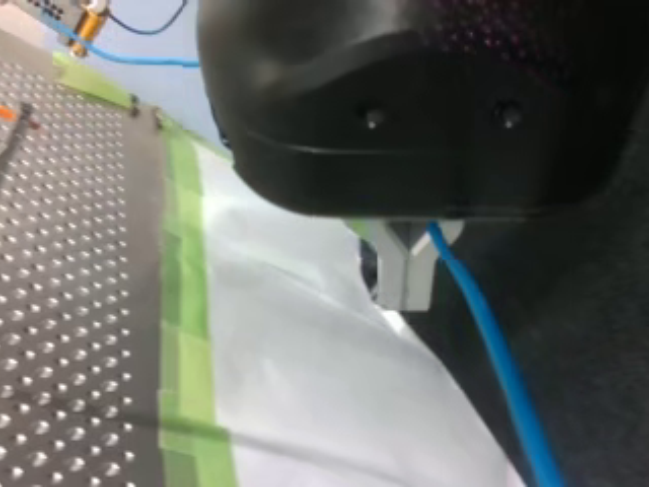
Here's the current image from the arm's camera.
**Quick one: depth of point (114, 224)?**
52.9 centimeters

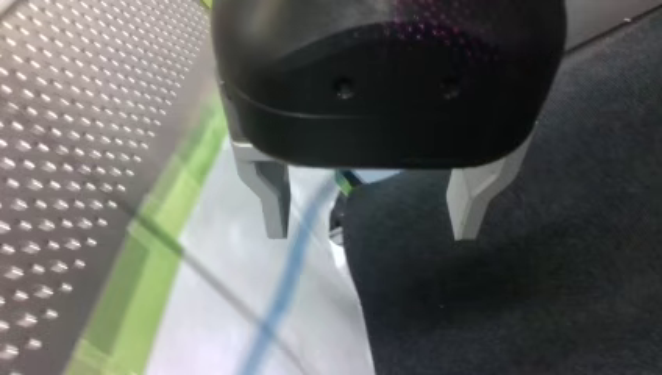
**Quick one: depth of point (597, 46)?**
107.1 centimeters

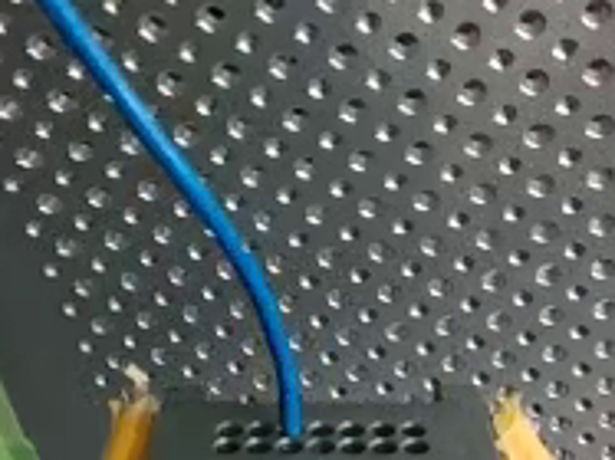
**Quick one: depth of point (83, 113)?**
35.3 centimeters

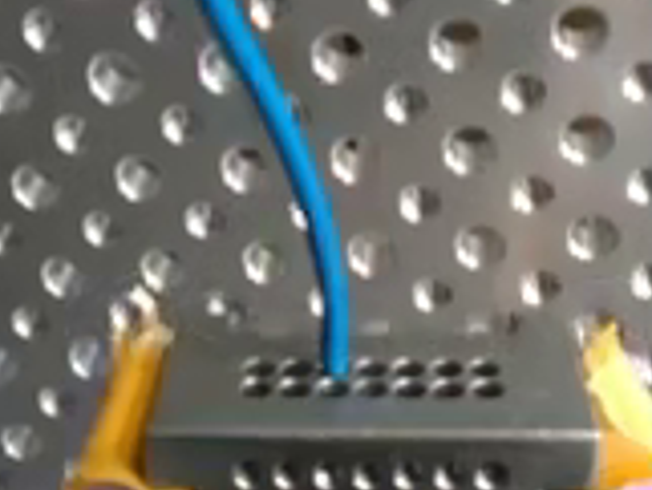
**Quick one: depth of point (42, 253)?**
23.4 centimeters

